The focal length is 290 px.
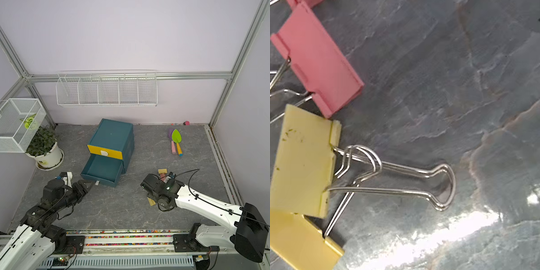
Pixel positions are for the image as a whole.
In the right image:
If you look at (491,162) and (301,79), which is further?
(491,162)

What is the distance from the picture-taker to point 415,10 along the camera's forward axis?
167 millimetres

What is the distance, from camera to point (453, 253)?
177mm

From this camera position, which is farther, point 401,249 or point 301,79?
point 401,249

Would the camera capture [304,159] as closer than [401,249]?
Yes

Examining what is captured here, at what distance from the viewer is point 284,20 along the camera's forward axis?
162 mm

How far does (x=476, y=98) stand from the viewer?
0.566ft

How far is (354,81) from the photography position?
0.148m

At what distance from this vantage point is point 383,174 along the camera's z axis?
171mm

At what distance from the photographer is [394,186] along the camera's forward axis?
0.565ft

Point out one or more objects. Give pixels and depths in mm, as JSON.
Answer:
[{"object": "binder clips", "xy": [301, 162], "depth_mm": 143}]

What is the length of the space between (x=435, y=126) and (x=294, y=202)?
84mm

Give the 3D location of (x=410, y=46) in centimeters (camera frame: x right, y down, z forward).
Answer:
(0.1, -4.3, 16.8)

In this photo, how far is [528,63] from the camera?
17.3cm

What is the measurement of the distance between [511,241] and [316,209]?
0.107m

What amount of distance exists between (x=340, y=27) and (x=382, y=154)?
7.0 cm

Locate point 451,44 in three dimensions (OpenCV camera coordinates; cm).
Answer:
(2.1, -4.3, 17.0)

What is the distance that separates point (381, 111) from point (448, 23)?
0.175 feet
